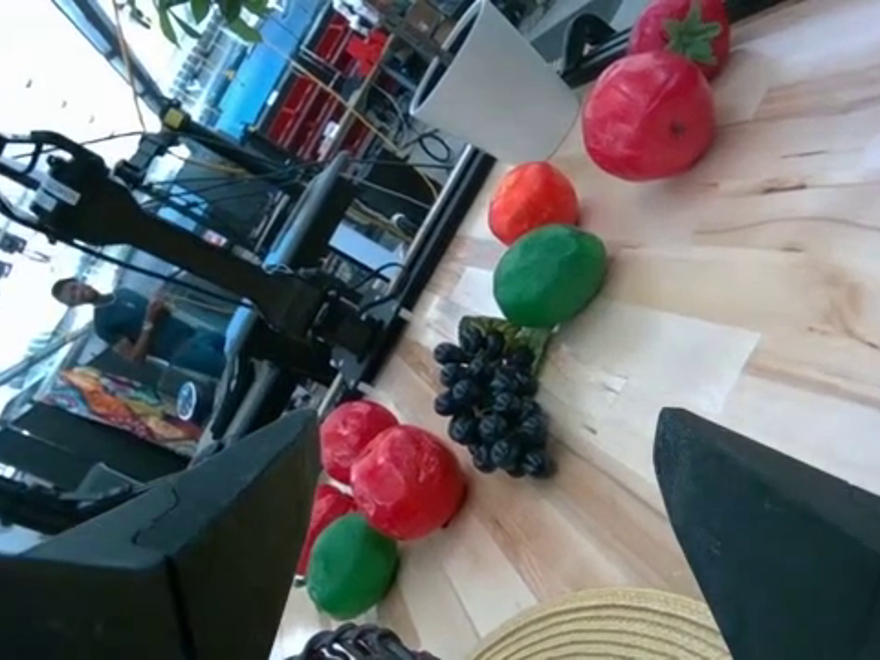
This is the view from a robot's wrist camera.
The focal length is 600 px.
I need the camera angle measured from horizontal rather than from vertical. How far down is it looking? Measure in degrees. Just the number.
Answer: 21
